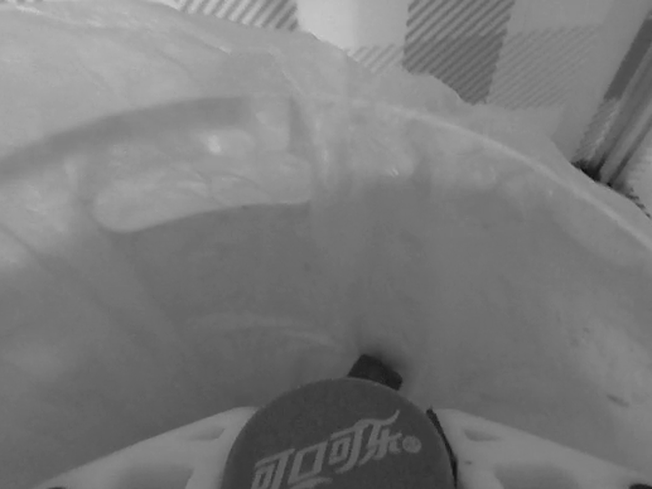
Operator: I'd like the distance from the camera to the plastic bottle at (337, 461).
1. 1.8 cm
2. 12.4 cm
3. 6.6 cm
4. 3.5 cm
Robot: 3
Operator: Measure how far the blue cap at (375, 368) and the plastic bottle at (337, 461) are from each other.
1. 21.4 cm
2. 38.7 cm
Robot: 1
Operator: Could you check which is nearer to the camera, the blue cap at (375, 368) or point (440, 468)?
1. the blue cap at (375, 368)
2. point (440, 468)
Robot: 2
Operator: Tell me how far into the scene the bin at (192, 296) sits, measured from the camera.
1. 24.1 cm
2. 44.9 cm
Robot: 1
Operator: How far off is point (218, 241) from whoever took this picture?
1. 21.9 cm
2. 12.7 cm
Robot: 1
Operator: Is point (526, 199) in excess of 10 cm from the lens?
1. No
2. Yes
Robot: 2
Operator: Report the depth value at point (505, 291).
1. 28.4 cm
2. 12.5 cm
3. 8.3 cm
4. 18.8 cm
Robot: 4
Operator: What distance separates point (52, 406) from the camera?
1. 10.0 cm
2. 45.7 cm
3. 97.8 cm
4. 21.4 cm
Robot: 4
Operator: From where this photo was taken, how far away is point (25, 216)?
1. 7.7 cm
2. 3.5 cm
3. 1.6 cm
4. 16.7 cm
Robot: 4
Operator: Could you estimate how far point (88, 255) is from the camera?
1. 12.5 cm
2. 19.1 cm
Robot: 2
